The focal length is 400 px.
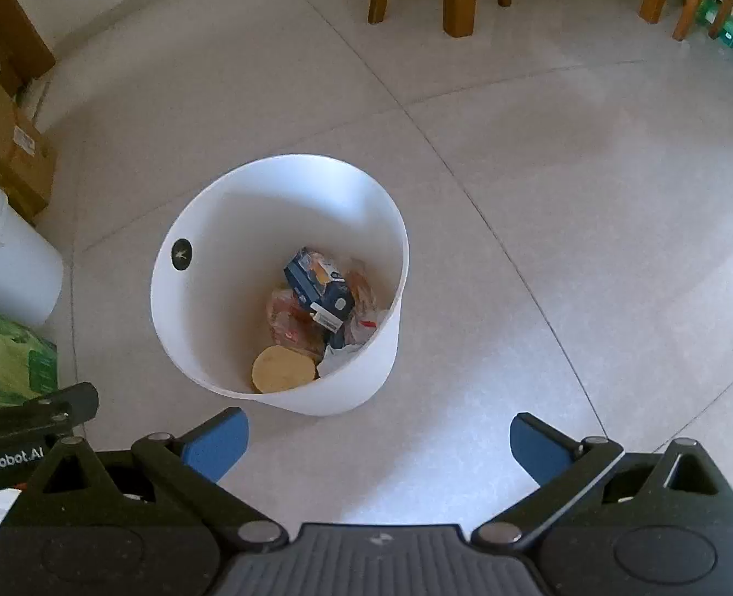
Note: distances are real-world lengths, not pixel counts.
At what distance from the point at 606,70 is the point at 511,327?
0.80 metres

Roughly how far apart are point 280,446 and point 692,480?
53.0 cm

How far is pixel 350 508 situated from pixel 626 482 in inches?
19.07

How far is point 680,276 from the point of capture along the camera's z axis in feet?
1.85

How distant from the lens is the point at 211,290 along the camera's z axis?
1.453ft

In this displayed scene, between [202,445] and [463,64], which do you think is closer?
[202,445]

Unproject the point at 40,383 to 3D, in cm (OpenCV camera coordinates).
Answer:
(-58.8, 14.0, 54.7)

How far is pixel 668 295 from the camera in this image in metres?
0.55

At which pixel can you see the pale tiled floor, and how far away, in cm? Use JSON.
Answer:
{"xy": [559, 218], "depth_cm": 63.1}

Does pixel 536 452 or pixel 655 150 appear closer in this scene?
pixel 536 452

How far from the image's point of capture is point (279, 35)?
3.146ft

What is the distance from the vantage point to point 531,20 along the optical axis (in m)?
0.91

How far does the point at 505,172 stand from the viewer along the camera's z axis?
68.0cm

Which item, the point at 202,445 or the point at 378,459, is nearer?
the point at 202,445

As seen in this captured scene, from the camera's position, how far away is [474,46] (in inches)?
33.76

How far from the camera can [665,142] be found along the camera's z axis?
69.1 cm

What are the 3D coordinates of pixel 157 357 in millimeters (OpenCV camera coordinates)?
(-338, 91, 592)

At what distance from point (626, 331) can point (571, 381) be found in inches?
5.09
